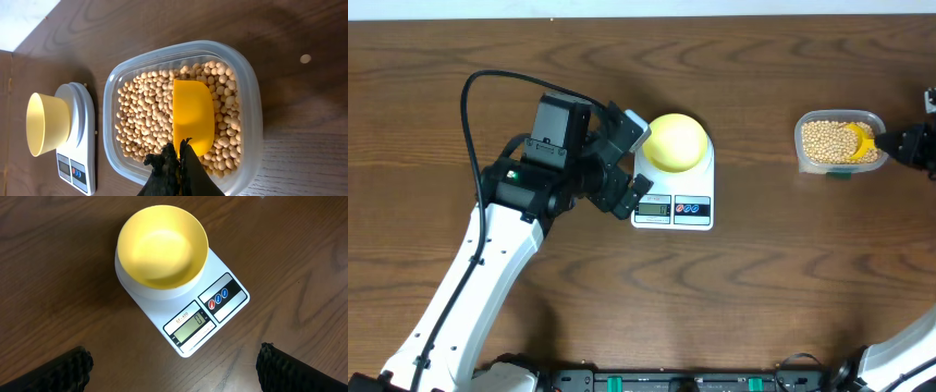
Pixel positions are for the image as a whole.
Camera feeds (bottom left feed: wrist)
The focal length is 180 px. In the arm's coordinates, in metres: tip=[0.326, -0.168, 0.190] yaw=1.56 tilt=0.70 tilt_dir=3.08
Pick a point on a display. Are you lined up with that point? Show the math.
Display: pixel (190, 326)
Where the gripper would land if lowered straight down: (169, 344)
Error right in the image ~ 0.032 m
Error up in the image ~ 0.028 m
Image right, in the arm's axes = (cos(yaw), sin(yaw)) = (cos(1.56), sin(1.56)) = (0.011, 1.000)
Image up, in the arm's axes = (-sin(yaw), cos(yaw)) = (-1.000, 0.011)
Move = error right * image right + error up * image up = 0.032 * (0.011, 1.000) + 0.028 * (-1.000, 0.011) = (-0.028, 0.032) m
New position = tip + move = (0.326, -0.168) + (-0.028, 0.032) = (0.298, -0.136) m
Distance to move = sqrt((-0.028)**2 + 0.032**2) = 0.043 m
Lined up (within 0.02 m)? 0.043 >= 0.02, so no
